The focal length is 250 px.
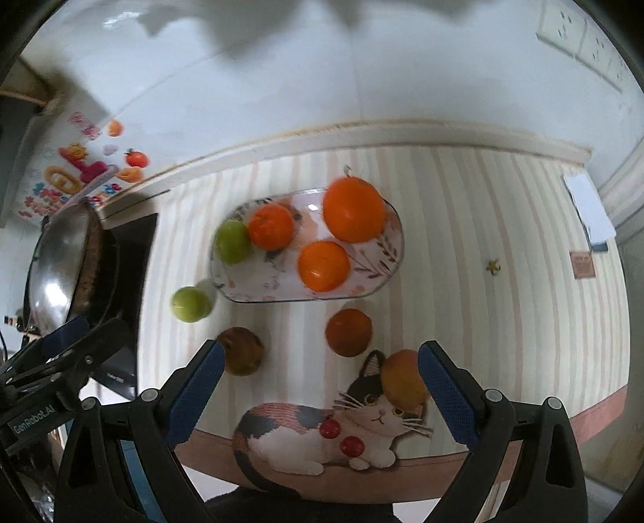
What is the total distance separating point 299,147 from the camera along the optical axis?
1.290 ft

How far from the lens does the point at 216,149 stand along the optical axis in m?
0.40

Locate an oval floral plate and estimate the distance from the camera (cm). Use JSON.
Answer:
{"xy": [374, 278], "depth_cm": 30.3}

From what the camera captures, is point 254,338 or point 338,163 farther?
point 338,163

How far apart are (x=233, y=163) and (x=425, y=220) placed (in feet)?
1.16

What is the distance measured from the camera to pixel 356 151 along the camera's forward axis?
1.266ft

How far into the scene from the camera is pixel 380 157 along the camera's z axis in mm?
373

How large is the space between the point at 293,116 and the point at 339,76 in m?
0.10

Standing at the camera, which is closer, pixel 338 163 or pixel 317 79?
pixel 317 79

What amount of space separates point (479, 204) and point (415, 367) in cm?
26.3

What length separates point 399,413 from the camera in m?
0.27

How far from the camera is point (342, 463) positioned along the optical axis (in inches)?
10.11

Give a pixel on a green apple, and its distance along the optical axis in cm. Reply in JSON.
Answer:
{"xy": [232, 241], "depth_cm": 32.2}

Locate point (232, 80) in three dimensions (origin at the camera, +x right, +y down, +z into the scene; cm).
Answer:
(-12.4, -27.1, 25.6)

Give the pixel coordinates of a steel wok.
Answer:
(60, 265)

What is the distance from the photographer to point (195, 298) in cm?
32.5

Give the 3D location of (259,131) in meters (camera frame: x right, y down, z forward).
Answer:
(-0.103, -0.240, 0.365)

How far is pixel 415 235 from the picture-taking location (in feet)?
1.06

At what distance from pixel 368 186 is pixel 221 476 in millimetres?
481

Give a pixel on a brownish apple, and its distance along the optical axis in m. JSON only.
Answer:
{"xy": [242, 351], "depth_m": 0.280}

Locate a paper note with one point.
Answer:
(587,208)

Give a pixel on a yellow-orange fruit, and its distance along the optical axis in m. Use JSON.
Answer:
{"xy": [404, 377], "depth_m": 0.234}

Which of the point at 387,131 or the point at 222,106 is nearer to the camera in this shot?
the point at 222,106
